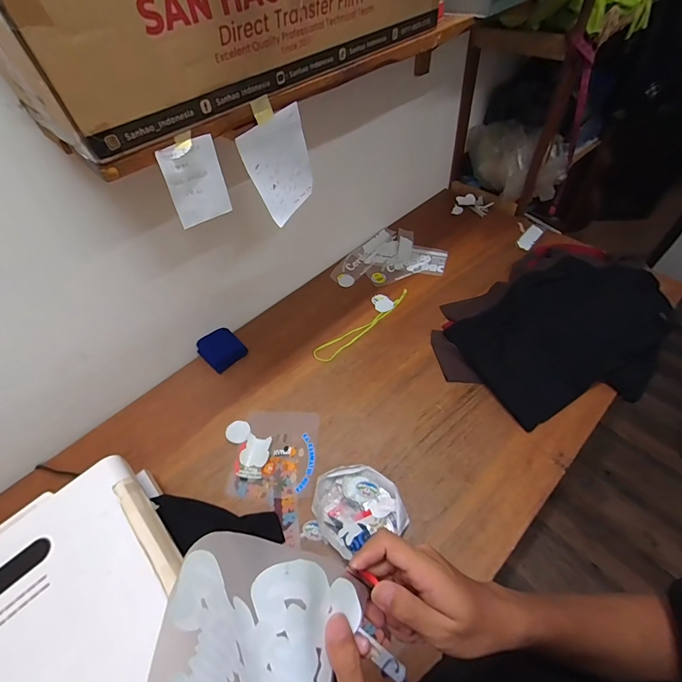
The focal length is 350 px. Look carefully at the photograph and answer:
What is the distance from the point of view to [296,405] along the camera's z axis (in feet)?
3.070

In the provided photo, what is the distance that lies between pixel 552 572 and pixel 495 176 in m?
1.498

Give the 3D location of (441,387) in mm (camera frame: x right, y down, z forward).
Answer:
(266, 123, 935)

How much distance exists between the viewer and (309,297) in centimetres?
118.9

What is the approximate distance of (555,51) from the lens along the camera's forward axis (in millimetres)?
1002

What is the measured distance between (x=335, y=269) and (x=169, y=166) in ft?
2.711

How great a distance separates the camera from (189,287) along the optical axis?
1045 mm

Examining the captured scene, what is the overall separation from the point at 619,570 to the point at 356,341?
1.326 metres

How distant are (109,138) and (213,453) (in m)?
0.691

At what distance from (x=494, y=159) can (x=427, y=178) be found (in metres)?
0.271

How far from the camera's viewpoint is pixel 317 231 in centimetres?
122.0

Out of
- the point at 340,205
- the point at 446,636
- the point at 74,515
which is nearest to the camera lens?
the point at 446,636

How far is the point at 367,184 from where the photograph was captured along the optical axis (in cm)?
132.3

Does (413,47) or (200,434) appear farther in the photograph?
(200,434)

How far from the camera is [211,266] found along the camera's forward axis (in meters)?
1.063

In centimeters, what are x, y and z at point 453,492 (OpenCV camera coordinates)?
(24.7, 33.2, 77.7)

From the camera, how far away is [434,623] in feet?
0.841

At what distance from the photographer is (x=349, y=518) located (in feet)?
2.457

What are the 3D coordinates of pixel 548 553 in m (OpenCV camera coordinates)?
(0.804, 0.822, 1.369)

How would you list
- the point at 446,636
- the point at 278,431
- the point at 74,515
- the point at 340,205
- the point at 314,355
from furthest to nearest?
1. the point at 340,205
2. the point at 314,355
3. the point at 278,431
4. the point at 74,515
5. the point at 446,636

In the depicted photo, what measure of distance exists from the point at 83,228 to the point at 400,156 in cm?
110.7

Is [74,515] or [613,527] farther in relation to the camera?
[613,527]
